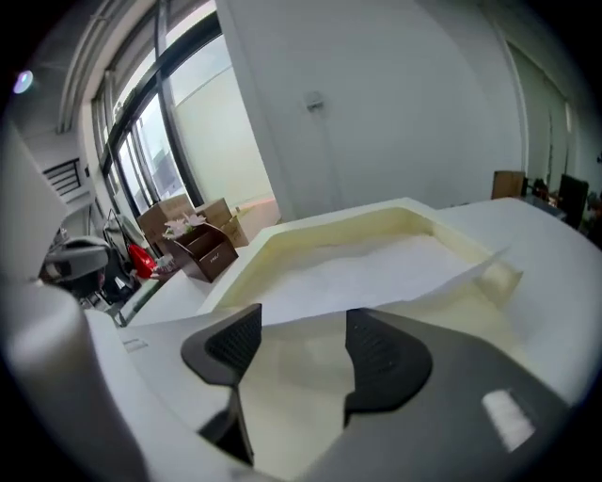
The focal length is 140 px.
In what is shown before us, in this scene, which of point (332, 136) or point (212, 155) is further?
point (212, 155)

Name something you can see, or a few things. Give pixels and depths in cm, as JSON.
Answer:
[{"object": "cream tray", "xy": [309, 232], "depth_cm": 24.0}]

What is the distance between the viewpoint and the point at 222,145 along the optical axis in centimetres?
104.5

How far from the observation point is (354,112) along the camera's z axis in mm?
575

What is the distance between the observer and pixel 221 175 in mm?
1194

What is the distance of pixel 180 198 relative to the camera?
2.236 feet

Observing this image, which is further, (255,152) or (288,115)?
(255,152)

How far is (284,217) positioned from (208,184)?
1010 millimetres

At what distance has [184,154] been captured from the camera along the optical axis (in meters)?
1.061

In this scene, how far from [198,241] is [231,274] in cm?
19.8

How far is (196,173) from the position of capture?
3.931 ft

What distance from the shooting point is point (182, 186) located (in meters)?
1.224

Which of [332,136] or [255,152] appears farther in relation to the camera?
[255,152]

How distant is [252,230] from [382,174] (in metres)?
1.256

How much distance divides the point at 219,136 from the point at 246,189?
0.565 meters

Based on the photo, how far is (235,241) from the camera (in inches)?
41.52

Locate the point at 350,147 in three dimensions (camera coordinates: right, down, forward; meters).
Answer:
(0.251, -0.489, 0.671)

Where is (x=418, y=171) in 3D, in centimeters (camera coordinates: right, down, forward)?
(67.8, -39.2, 66.2)
